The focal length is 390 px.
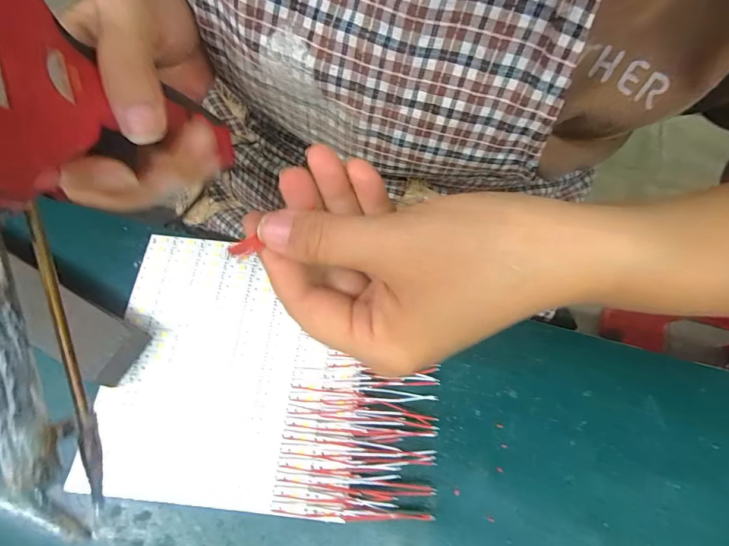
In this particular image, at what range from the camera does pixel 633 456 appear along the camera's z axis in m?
0.203

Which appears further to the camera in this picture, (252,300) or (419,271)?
(252,300)

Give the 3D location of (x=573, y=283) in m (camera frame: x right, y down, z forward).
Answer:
(0.073, 0.004, 0.135)

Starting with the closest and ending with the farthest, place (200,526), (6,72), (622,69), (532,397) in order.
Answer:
(6,72) < (622,69) < (200,526) < (532,397)

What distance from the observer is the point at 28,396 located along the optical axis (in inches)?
4.68

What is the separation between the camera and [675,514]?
19.4cm

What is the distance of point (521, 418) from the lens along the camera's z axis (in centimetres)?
20.9

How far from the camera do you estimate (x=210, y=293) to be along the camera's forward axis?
0.231m

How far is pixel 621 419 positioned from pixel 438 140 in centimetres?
17.9

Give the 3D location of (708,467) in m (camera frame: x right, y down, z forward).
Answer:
(0.179, 0.101, 0.201)

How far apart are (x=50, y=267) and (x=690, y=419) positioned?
307mm

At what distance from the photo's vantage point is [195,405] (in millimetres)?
210

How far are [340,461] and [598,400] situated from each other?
14.5 cm

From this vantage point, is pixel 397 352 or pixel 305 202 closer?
pixel 397 352

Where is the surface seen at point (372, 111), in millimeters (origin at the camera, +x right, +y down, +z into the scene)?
(4, -78, 185)

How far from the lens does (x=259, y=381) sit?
0.699ft

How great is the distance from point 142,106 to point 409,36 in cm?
11.5

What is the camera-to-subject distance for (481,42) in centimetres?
15.5

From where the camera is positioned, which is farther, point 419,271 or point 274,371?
point 274,371

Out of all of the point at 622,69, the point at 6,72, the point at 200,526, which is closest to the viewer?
the point at 6,72

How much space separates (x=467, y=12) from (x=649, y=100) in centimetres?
8.5

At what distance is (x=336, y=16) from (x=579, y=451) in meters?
0.242

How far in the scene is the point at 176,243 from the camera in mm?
242
